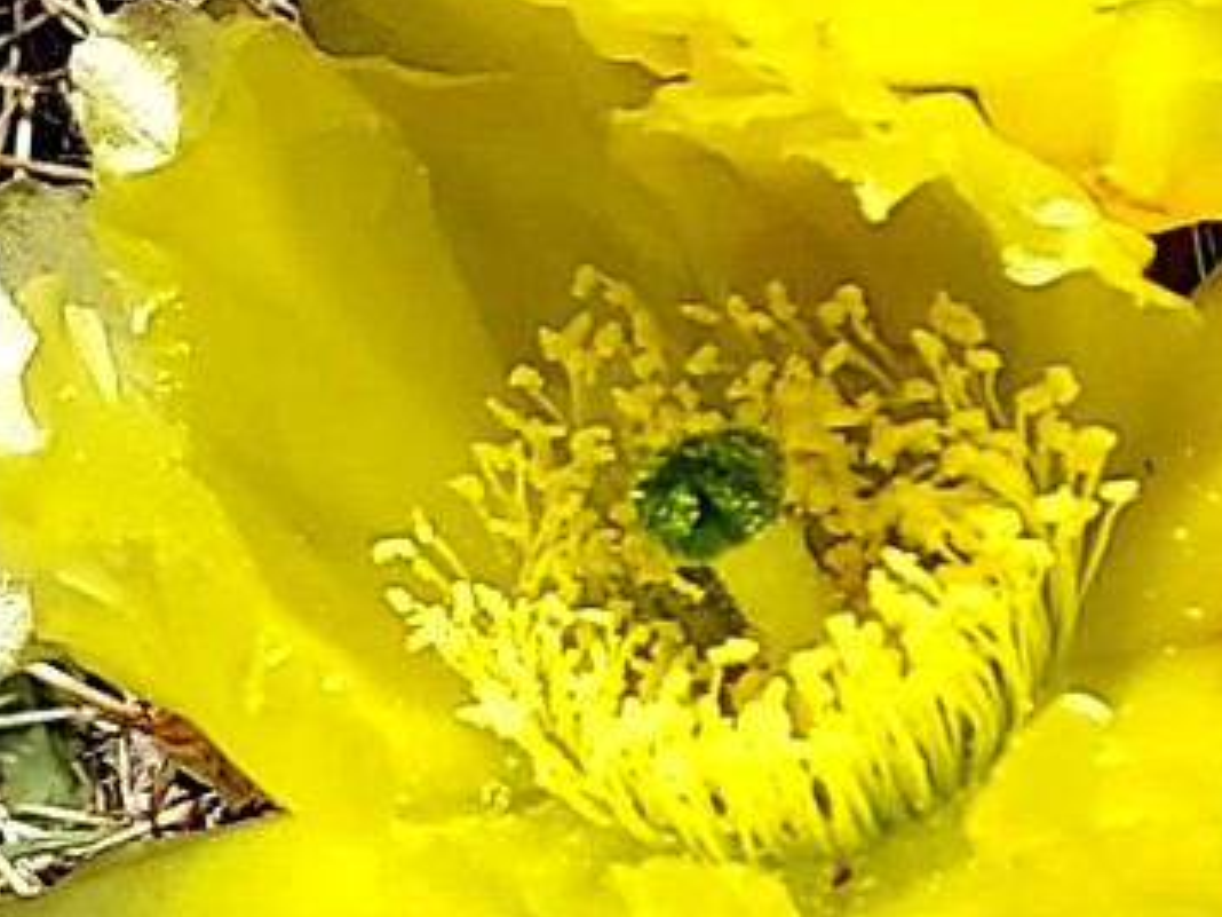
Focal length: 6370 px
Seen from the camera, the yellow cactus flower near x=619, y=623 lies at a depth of 8.8 inches.
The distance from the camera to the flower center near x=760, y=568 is 8.7 inches.
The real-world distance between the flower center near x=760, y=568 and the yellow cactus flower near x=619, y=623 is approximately 0.3 inches.
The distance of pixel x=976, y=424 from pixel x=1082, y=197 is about 0.8 inches.
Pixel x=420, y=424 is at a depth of 8.9 inches.
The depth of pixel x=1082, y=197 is 8.0 inches.
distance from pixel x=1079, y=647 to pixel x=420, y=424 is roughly 1.0 inches
